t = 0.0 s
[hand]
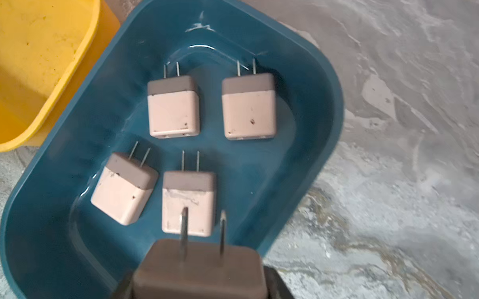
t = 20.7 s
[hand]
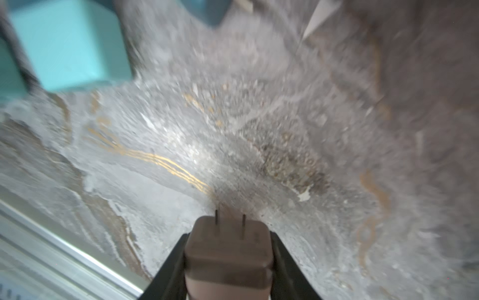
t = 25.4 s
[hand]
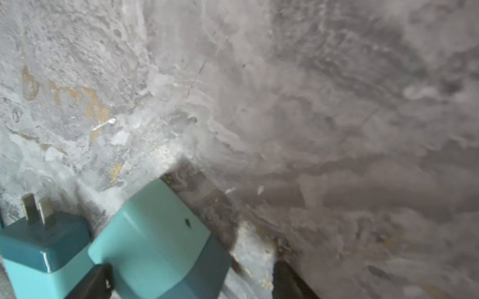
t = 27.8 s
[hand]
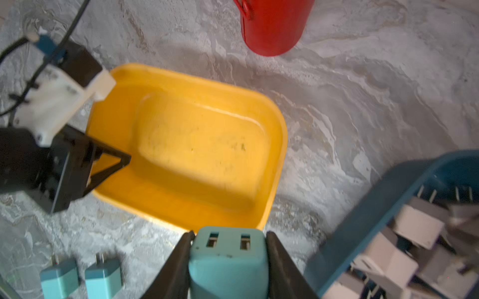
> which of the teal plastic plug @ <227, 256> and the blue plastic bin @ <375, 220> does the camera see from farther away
the blue plastic bin
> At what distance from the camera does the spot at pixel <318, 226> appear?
22.5 centimeters
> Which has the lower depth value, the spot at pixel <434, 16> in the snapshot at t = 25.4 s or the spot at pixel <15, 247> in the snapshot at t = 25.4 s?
the spot at pixel <434, 16> in the snapshot at t = 25.4 s
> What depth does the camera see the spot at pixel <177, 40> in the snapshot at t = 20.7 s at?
9.4 centimeters
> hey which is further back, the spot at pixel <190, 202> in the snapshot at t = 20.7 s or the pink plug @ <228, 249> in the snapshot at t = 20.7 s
the spot at pixel <190, 202> in the snapshot at t = 20.7 s
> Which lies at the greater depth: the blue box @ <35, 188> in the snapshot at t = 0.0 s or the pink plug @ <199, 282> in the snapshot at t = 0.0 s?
the blue box
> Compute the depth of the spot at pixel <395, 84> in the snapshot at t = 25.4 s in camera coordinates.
7.9 centimeters
